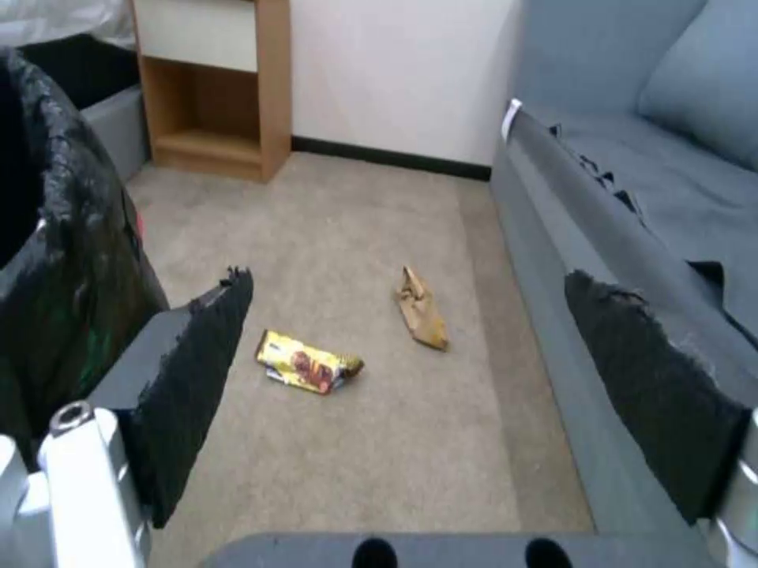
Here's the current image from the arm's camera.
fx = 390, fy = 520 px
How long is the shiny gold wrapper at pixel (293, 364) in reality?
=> 0.179 m.
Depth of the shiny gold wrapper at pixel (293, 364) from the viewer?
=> 0.717 m.
